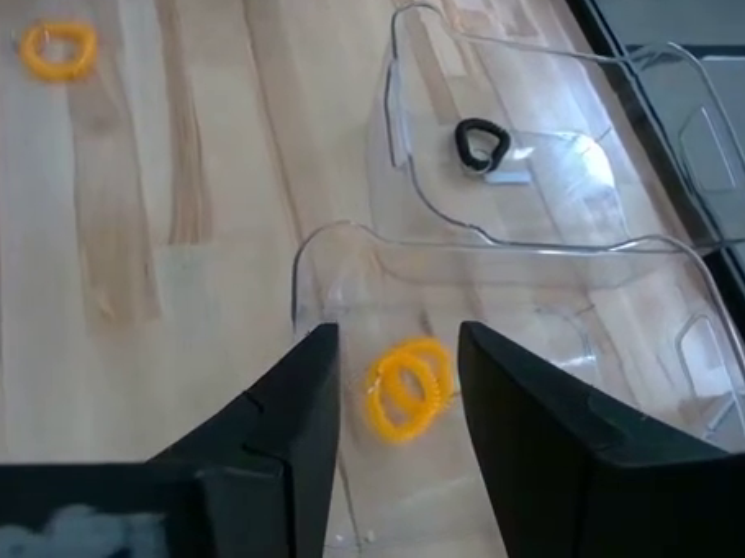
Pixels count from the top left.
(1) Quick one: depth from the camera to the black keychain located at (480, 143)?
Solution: 45.2 centimetres, roughly.
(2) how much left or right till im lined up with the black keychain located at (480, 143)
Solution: It's 9.2 centimetres right.
